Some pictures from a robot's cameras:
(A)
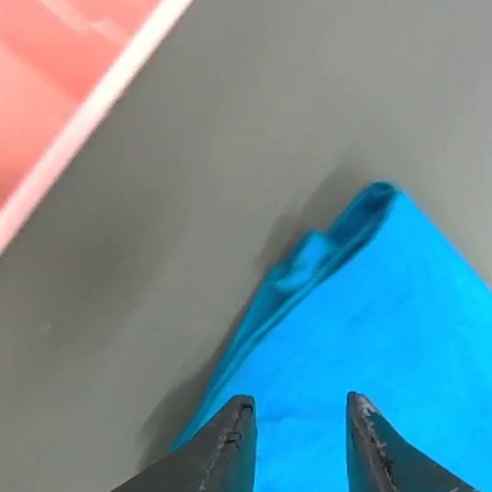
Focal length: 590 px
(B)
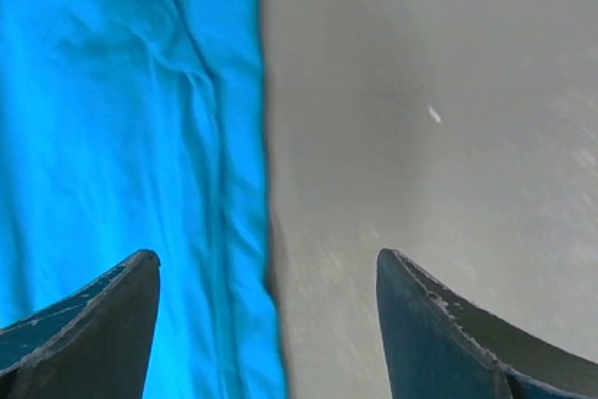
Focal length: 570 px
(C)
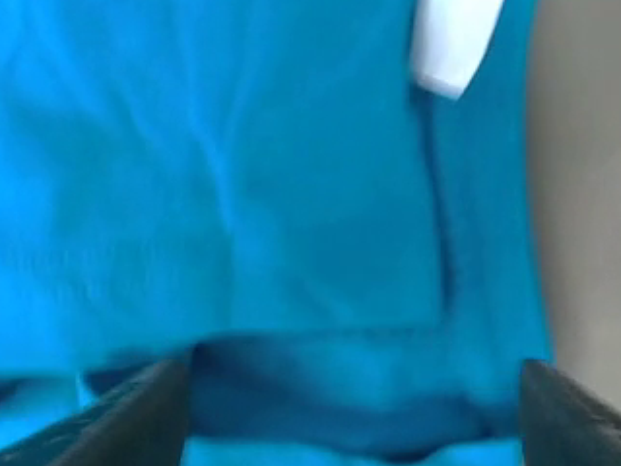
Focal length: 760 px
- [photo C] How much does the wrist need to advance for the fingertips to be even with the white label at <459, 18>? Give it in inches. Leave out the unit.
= 2.4
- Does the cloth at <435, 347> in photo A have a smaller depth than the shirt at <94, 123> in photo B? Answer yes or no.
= No.
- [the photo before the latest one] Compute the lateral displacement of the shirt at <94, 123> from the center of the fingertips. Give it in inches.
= 2.9 left
